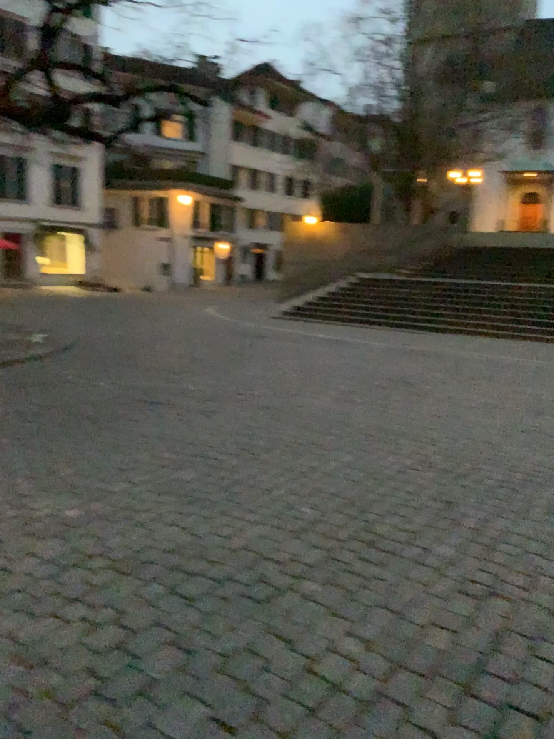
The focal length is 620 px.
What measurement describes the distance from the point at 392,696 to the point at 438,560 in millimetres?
1070

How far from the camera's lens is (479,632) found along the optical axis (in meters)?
2.39

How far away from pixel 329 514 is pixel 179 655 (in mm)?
1531

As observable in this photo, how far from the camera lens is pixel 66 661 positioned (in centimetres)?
212

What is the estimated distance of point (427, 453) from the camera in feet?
15.8

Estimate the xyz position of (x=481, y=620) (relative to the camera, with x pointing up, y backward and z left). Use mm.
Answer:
(-1039, -2471, -826)

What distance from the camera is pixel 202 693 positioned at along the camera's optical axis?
6.53 feet

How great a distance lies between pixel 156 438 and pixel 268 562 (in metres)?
2.26

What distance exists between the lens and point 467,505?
3.75 meters

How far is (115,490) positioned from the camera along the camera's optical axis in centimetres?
377

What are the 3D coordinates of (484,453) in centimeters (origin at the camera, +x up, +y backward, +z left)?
(-72, -484, -164)

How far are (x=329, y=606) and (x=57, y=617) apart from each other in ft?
3.51

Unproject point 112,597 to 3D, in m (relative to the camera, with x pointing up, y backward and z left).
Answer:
(-0.97, -2.52, 0.67)

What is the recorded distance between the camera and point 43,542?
3014 mm

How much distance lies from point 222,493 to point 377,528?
100 centimetres

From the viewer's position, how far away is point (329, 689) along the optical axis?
203cm

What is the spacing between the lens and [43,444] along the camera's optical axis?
4.63m
